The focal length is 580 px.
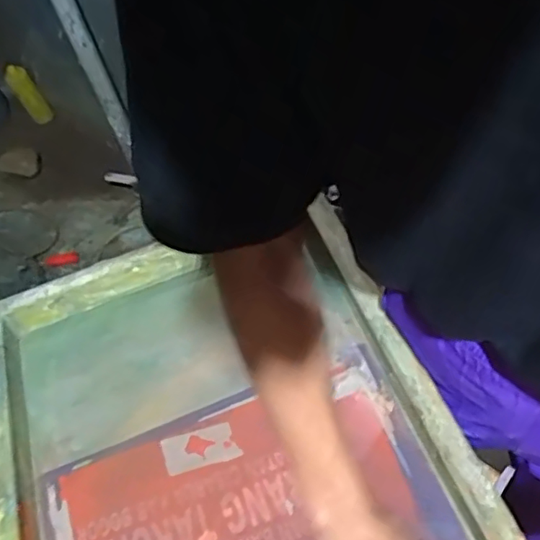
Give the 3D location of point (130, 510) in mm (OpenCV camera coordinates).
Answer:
(-142, 247, 558)

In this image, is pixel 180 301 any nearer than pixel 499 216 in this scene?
No

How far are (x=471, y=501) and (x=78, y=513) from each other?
15.43 inches

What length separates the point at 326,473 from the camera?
1.474 ft

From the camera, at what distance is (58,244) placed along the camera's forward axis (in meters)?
2.085

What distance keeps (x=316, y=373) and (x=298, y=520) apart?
173 millimetres

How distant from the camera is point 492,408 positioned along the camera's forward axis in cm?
49.7

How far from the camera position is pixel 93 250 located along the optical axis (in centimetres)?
208.0

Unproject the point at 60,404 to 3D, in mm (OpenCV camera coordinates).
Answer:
(-241, 163, 671)

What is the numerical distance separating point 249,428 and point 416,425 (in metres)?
0.176

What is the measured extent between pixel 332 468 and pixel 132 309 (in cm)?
38.9

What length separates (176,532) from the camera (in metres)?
0.529

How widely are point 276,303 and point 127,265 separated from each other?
0.373m

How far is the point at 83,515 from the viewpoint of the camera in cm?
56.5

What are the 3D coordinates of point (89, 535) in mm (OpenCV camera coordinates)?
(-183, 269, 549)

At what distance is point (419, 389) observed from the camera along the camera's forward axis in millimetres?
549

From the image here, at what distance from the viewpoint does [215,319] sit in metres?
0.717

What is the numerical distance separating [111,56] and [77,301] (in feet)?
4.204

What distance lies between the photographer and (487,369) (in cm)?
46.5
